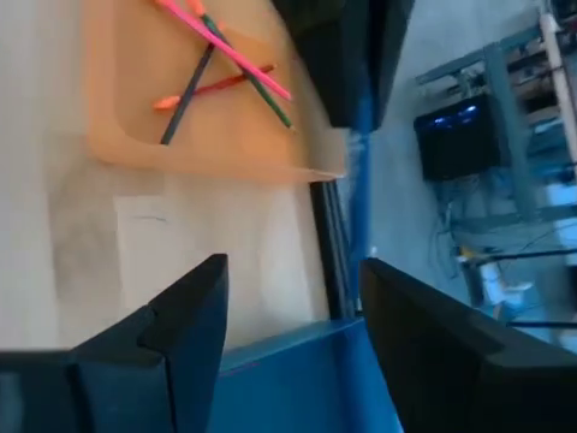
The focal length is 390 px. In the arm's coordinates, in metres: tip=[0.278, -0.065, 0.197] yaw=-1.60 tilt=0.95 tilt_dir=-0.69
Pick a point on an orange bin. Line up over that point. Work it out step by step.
Orange bin: at (235, 142)
Going straight down, the gripper lands at: (61, 321)
Gap right in the picture ≈ 0.137 m
Gap up in the picture ≈ 0.183 m
Picture right, in the arm's axes = (cos(yaw), sin(yaw)) = (cos(-1.60), sin(-1.60)) = (-0.029, -1.000)
Picture up, in the arm's axes = (-sin(yaw), cos(yaw)) = (1.000, -0.029)
Move = gap right × picture right + gap up × picture up = 0.137 × (-0.029, -1.000) + 0.183 × (1.000, -0.029) = (0.179, -0.142) m
New position = tip + move = (0.278, -0.065) + (0.179, -0.142) = (0.457, -0.207) m
Distance to move = √(0.179² + (-0.142)²) = 0.228 m
Lined up to begin with (within 0.02 m)? 0.228 ≥ 0.02, so no
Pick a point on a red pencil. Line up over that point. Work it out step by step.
Red pencil: at (168, 102)
Going straight down, the gripper lands at: (61, 321)
Gap right in the picture ≈ 0.056 m
Gap up in the picture ≈ 0.188 m
Picture right, in the arm's axes = (cos(yaw), sin(yaw)) = (cos(-1.60), sin(-1.60)) = (-0.029, -1.000)
Picture up, in the arm's axes = (-sin(yaw), cos(yaw)) = (1.000, -0.029)
Move = gap right × picture right + gap up × picture up = 0.056 × (-0.029, -1.000) + 0.188 × (1.000, -0.029) = (0.186, -0.061) m
New position = tip + move = (0.278, -0.065) + (0.186, -0.061) = (0.464, -0.126) m
Distance to move = √(0.186² + (-0.061)²) = 0.196 m
Lined up to begin with (within 0.02 m)? 0.196 ≥ 0.02, so no
